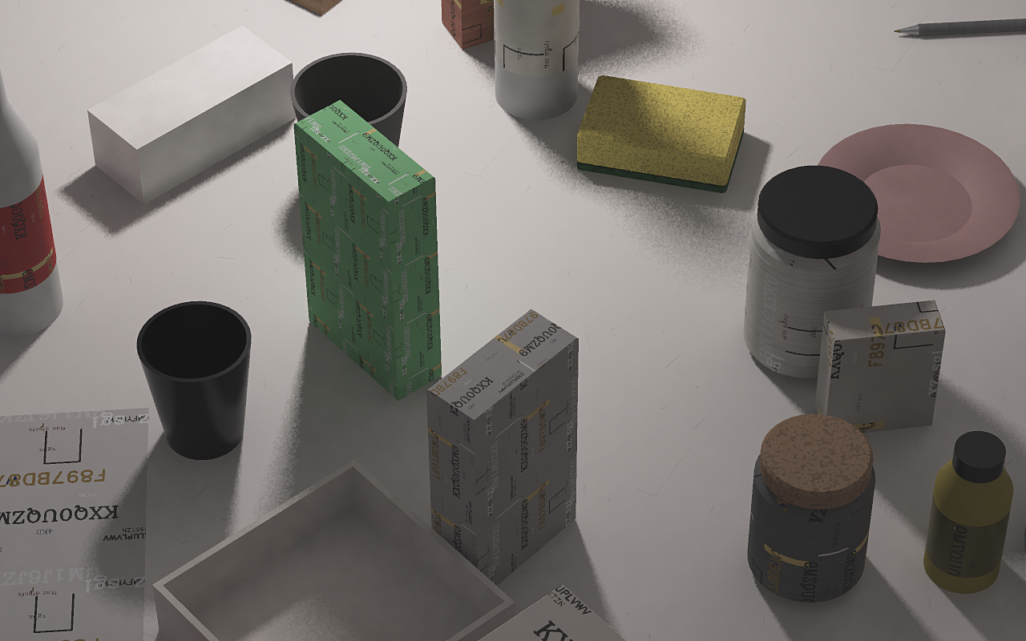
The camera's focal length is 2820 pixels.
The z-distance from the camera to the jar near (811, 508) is 1.64 m.
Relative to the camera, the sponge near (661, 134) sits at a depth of 1.96 m.
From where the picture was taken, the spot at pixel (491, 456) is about 1.63 m away.
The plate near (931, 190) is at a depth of 1.96 m.
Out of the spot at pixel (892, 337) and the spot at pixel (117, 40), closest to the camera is the spot at pixel (892, 337).
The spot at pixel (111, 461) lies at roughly 1.79 m from the camera.
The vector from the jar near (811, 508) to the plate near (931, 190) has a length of 0.40 m.
